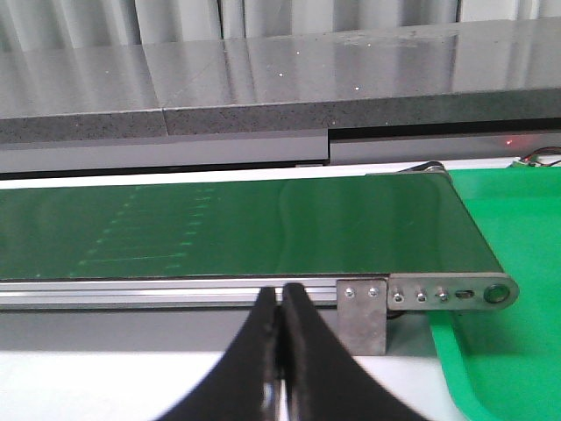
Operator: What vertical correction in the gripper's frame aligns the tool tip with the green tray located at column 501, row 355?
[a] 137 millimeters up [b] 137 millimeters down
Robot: [b] 137 millimeters down
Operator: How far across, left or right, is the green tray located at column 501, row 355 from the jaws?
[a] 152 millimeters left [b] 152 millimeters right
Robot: [b] 152 millimeters right
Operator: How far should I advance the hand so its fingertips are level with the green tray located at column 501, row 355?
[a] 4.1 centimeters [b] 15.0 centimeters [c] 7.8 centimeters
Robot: [b] 15.0 centimeters
